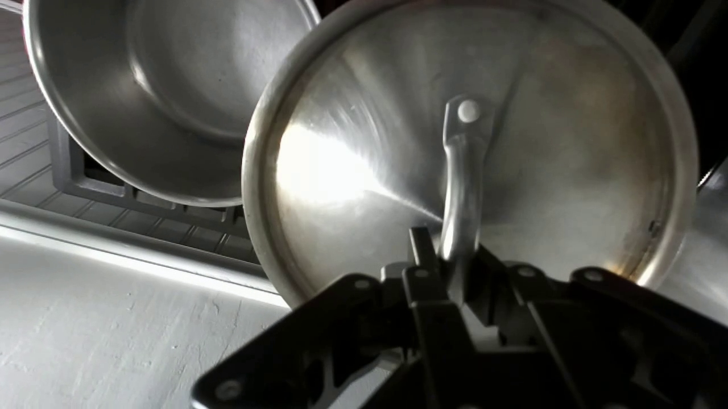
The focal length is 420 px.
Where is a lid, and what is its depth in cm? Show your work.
Position in the image: (590, 163)
Edge pixels: (243, 158), (692, 130)
Apparent span = √((692 − 243)² + (158 − 130)²) = 450 px
Real span ≈ 18.7 cm
Depth = focal length × real span ÷ apparent span = 420 × 18.7 ÷ 450 = 17.5 cm
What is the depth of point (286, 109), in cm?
18.2
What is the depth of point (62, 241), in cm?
48.7
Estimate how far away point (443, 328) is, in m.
0.094
